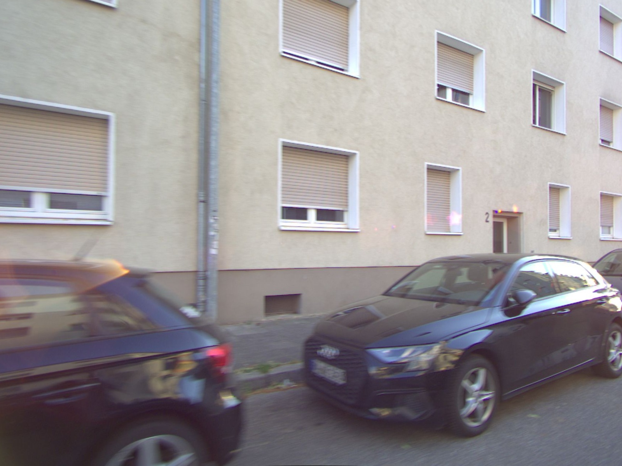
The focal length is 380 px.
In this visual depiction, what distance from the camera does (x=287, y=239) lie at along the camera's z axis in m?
7.07

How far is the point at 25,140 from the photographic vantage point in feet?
17.7

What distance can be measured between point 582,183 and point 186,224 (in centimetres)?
1280

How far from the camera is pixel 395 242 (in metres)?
8.36

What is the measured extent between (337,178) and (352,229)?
1073 millimetres

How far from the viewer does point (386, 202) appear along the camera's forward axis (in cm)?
824

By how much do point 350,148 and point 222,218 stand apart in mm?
3011

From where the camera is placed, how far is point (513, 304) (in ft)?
11.4

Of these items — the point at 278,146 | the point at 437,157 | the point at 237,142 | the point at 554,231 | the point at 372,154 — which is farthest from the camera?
the point at 554,231

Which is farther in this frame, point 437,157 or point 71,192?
point 437,157

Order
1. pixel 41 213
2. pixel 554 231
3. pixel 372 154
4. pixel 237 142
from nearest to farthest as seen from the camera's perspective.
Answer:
pixel 41 213, pixel 237 142, pixel 372 154, pixel 554 231

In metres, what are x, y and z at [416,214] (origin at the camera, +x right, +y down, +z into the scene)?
(2.42, -0.40, 8.70)

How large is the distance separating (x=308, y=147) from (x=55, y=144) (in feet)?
13.6

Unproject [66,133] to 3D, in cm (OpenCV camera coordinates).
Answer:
(-354, -138, 560)

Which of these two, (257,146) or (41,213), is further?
(257,146)

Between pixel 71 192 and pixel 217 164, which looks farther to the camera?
pixel 217 164

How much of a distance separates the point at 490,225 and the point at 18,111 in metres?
10.1

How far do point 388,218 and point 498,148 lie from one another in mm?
4314

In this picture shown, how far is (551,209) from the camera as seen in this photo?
12.1m

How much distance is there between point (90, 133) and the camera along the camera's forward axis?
5760 mm

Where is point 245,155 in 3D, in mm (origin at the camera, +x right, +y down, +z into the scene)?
(-1136, -1301, 6663)

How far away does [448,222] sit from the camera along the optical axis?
9.63m

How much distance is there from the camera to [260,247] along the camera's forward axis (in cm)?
677
